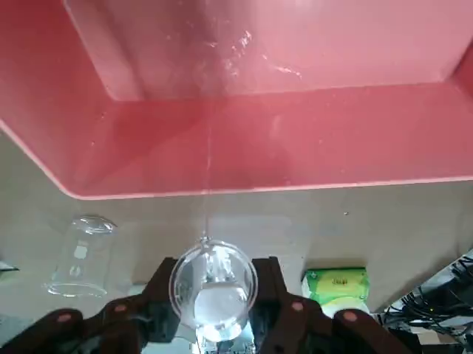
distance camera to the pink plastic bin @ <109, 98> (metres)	0.250
